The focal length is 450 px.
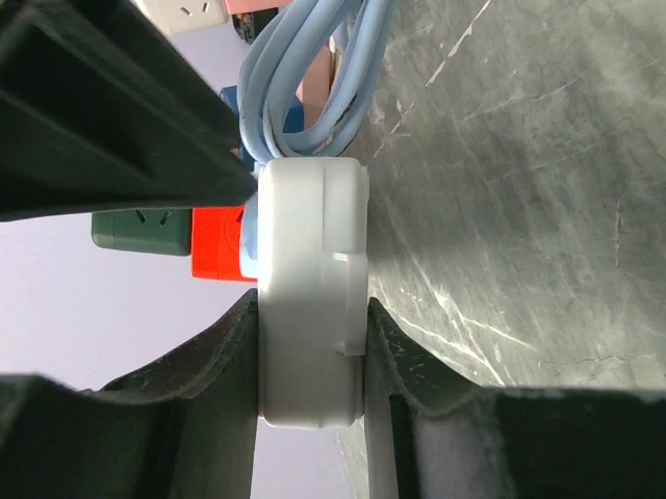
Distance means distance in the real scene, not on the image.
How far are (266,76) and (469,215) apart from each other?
4.72 inches

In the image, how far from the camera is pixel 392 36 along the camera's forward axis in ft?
0.892

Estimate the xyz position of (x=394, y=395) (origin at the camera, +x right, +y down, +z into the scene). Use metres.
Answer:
(0.010, 0.023, 0.072)

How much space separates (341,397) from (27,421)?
9.4 cm

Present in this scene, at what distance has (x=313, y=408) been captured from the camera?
0.122 meters

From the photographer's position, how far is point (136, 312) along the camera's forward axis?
25.31 inches

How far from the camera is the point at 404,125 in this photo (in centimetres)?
27.8

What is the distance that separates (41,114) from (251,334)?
0.083m

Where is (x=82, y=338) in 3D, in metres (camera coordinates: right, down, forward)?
(-0.346, 0.123, 0.620)

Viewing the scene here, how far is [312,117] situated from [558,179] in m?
0.277

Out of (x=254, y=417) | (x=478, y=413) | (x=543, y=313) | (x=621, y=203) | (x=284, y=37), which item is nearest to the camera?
(x=478, y=413)

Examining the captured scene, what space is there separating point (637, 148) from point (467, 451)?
126 millimetres

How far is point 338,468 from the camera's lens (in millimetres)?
666

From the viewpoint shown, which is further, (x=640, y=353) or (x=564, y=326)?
(x=564, y=326)

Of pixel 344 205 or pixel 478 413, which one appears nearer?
pixel 478 413

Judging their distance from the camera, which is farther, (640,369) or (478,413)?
(640,369)

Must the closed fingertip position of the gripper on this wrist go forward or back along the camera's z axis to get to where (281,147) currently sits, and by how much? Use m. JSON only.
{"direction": "forward", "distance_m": 0.021}

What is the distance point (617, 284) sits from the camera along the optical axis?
0.145 meters

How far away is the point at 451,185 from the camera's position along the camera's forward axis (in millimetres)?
235

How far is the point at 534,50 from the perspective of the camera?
6.39 inches

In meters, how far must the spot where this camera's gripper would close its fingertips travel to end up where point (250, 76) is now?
0.086

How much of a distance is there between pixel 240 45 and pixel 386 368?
0.792 metres

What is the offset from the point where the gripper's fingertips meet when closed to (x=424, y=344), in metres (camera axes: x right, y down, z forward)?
(0.067, 0.046, 0.156)

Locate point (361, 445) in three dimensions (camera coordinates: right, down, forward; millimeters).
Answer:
(35, 235, 535)

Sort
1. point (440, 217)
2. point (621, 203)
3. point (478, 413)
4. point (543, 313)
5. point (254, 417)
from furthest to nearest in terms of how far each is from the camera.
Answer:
point (440, 217) → point (543, 313) → point (621, 203) → point (254, 417) → point (478, 413)

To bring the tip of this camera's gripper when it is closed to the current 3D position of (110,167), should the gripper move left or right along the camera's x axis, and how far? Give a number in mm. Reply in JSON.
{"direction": "left", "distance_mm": 64}

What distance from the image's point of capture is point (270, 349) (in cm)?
12.2
